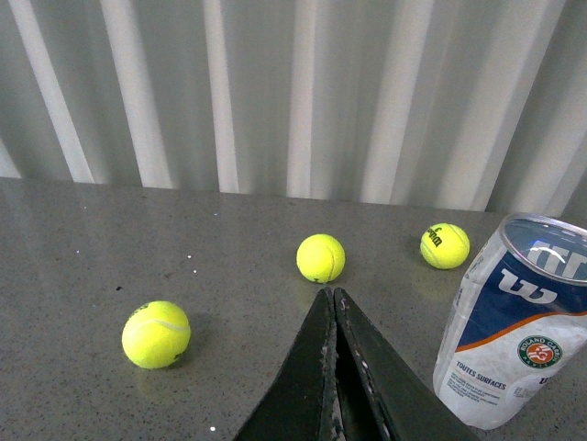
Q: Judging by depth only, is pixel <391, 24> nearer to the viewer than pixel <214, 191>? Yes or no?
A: yes
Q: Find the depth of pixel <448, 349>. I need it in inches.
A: 13.1 in
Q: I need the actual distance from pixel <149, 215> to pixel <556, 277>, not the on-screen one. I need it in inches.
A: 23.4 in
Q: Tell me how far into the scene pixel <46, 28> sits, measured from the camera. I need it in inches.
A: 22.7 in
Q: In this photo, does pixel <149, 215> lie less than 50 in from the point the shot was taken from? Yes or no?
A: yes
